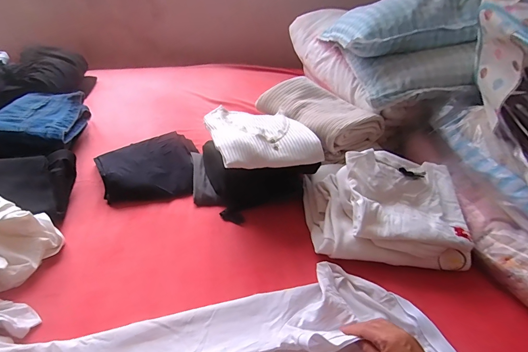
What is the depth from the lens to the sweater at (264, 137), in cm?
72.4
